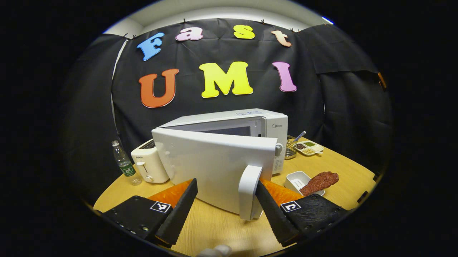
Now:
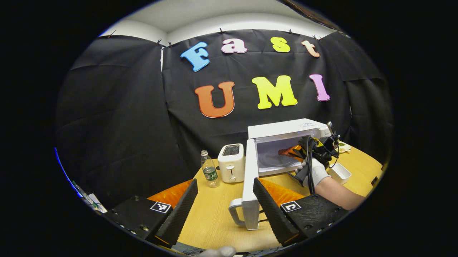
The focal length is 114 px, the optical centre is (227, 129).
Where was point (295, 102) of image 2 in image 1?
[250, 91]
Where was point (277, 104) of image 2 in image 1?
[226, 92]
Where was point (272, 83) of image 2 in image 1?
[224, 69]
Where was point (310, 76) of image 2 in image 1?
[274, 64]
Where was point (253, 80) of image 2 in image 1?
[201, 67]
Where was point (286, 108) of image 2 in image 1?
[238, 98]
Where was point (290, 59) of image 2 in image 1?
[252, 46]
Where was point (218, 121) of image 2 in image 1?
[158, 111]
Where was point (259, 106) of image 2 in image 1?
[203, 94]
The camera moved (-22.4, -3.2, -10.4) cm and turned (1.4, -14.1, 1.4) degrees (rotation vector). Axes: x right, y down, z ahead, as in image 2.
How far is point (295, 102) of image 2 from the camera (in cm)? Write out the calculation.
Same point in image 1: (250, 91)
Lens distortion: too large to triangulate
Estimated depth ~ 76.7 cm
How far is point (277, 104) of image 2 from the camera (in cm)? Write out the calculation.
Same point in image 1: (226, 92)
Lens distortion: too large to triangulate
Estimated depth ~ 78.8 cm
